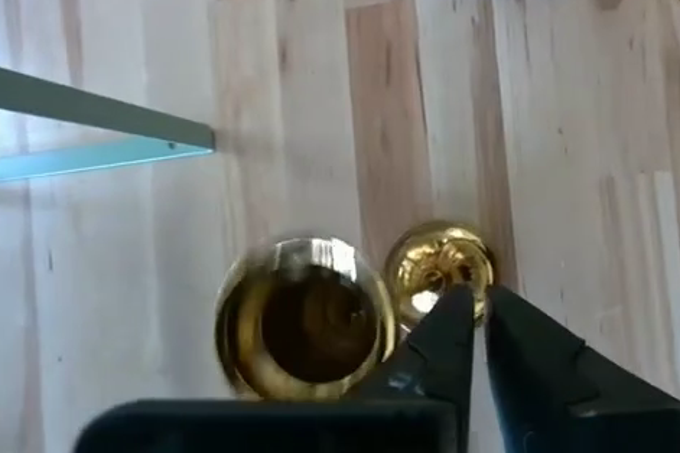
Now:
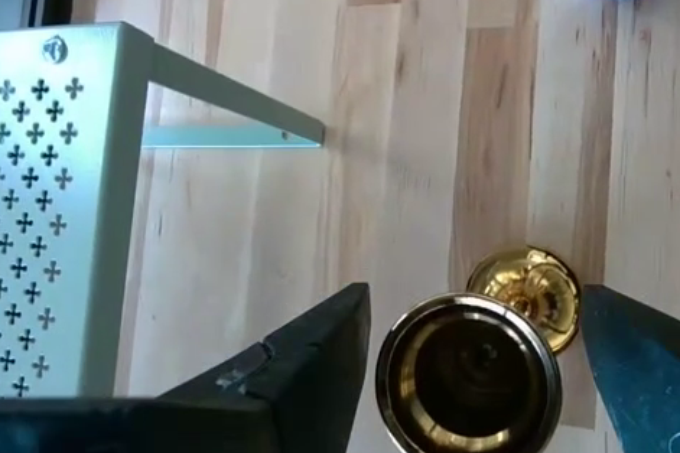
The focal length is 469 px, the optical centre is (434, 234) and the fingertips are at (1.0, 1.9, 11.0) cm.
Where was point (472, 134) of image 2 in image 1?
[366, 116]
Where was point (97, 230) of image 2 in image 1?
out of view
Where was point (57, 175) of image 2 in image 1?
out of view
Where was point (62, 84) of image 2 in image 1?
out of view
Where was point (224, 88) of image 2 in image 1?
[88, 105]
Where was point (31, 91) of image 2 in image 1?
out of view
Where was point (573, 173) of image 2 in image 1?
[470, 142]
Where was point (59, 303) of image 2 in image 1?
out of view
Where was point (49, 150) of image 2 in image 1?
out of view
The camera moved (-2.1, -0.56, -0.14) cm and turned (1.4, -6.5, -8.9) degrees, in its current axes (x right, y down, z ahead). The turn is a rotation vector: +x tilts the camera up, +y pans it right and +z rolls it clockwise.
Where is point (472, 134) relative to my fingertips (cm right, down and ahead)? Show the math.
Same point in image 1: (366, 116)
Lens distortion: small
Corrected for the turn = (366, 116) rotated by (-1.4, 6.5, 8.9) degrees = (438, 124)
Disparity in x = 438 − 472 = -34 px
Pixels from centre = 438 − 434 = 4 px
Depth = (focal length × move right − pixels from centre × move ahead) ÷ disparity = (469 × (-2.1) − 4 × (-0.14)) ÷ (-34) = (-984.9 − (-0.56)) ÷ (-34) = -984.34 ÷ (-34) = 29.0 cm
Right of the camera = (x − centre x) × depth ÷ focal length = (472 − 434) × 29.0 ÷ 469 = 2.3 cm
Down from the camera = (y − centre y) × depth ÷ focal length = (134 − 234) × 29.0 ÷ 469 = -6.2 cm
From the fingertips = (right, down, depth) − fingertips = (2.3, -6.2, 29.0) − (1.0, 1.9, 11.0) = (1.3, -8.1, 18.0) cm
Would the fingertips close on that exact spot? no
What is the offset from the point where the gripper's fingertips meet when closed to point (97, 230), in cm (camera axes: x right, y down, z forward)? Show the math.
Same point in image 1: out of view, so can't triangulate
Estimated depth ≈ 15.5 cm
Right of the camera ≈ -11.3 cm
Down from the camera ≈ -0.1 cm
From the fingertips = (right, down, depth) − fingertips = (-11.3, -0.1, 15.5) − (1.0, 1.9, 11.0) = (-12.3, -2.0, 4.5) cm
Would the fingertips close on that exact spot? no
